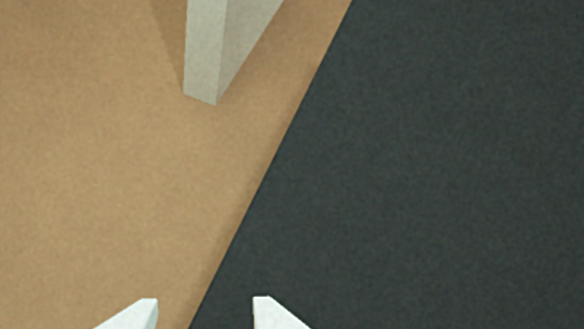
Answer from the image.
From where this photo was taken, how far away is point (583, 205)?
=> around 0.434m
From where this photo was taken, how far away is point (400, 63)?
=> around 0.501m
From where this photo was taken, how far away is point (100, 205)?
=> around 1.231m
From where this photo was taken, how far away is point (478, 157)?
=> around 0.446m
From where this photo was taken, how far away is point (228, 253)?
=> around 0.354m
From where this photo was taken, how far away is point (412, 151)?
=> around 0.438m
